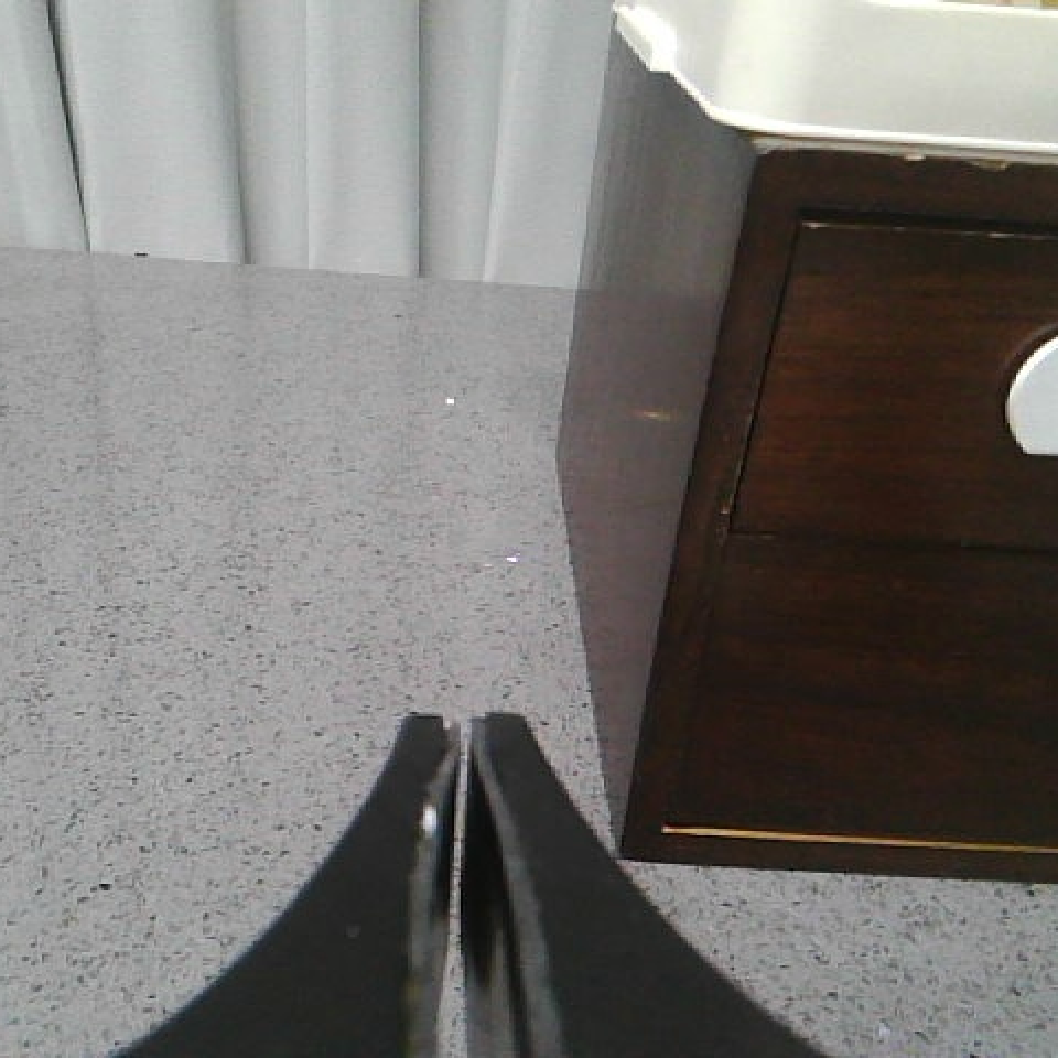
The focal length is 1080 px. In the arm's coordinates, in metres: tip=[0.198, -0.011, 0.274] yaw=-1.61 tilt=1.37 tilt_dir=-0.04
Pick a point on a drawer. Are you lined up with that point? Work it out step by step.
Drawer: at (911, 325)
Where the gripper would land if lowered vertically: below the image
Gap right in the image ≈ 0.098 m
Gap up in the image ≈ 0.143 m
Image right, in the arm's axes = (cos(yaw), sin(yaw)) = (cos(-1.61), sin(-1.61)) = (-0.039, -0.999)
Image up, in the arm's axes = (-sin(yaw), cos(yaw)) = (0.999, -0.039)
Move = gap right * image right + gap up * image up = 0.098 * (-0.039, -0.999) + 0.143 * (0.999, -0.039) = (0.139, -0.103) m
New position = tip + move = (0.198, -0.011) + (0.139, -0.103) = (0.337, -0.114) m
Distance to move = sqrt(0.139^2 + (-0.103)^2) = 0.173 m
Lined up (within 0.02 m)? 0.173 >= 0.02, so no
